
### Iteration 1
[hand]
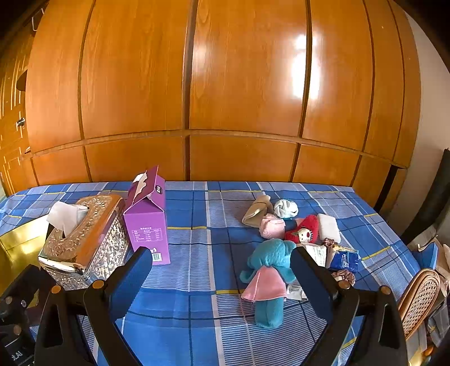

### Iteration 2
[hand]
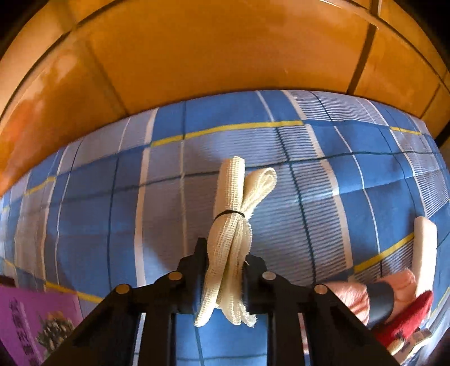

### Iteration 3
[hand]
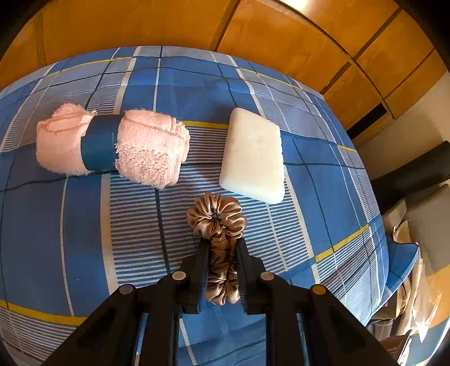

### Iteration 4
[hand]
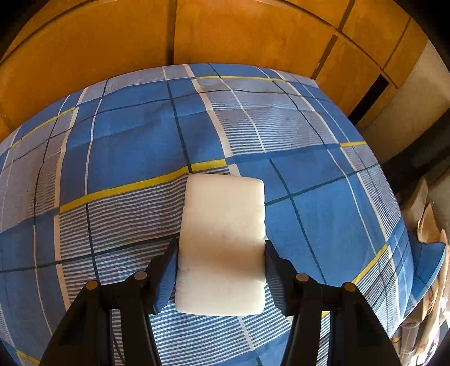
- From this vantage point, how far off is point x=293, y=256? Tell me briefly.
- Around 0.129 m.
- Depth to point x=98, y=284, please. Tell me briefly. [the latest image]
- The camera is 0.060 m from point x=98, y=284.
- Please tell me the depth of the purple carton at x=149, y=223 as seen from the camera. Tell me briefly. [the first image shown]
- 0.237 m from the camera.
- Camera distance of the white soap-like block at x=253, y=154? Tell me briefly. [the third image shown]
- About 0.157 m.
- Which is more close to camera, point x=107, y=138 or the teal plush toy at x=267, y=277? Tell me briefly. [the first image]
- Closer: the teal plush toy at x=267, y=277
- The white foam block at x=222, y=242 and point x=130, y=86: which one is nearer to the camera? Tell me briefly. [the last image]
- The closer one is the white foam block at x=222, y=242.
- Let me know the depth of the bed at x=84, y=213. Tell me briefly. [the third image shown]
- Maybe 0.103 m.
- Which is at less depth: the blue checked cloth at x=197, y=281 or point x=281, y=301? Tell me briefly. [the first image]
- The closer one is point x=281, y=301.
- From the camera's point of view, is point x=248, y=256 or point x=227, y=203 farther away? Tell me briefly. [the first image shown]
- point x=227, y=203
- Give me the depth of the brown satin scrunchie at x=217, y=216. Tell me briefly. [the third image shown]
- The depth is 0.116 m.
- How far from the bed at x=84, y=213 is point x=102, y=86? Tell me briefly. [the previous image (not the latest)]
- 0.166 m or so.
